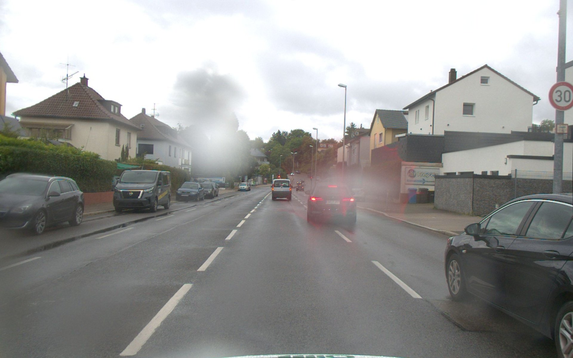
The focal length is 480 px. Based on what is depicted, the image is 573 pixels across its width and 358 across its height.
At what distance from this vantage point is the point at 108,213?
22000 mm

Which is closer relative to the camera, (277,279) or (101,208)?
(277,279)

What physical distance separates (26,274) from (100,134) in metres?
39.5

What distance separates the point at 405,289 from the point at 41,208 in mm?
9613

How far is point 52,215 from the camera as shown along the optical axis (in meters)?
13.2

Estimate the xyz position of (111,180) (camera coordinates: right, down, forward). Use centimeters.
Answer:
(-1071, 26, 2874)

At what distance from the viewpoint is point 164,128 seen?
229ft

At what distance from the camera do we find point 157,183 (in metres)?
23.1

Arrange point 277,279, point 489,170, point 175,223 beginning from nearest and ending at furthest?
point 277,279 → point 175,223 → point 489,170

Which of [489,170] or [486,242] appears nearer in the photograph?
[486,242]

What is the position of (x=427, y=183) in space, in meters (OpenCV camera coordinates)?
(10.00, 0.49, 35.41)

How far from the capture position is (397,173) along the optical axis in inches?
1418

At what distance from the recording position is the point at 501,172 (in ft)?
86.4

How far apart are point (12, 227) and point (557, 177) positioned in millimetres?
21955

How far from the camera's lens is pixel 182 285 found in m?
7.07

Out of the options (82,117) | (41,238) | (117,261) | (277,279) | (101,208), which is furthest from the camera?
(82,117)

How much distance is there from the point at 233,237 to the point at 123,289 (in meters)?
6.54

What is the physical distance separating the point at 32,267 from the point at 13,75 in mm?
25242

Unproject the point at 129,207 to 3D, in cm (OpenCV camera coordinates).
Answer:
(-733, 135, 2191)

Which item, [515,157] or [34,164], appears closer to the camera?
[34,164]

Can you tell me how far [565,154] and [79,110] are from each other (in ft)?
131

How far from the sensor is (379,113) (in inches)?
2714

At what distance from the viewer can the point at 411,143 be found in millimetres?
35715
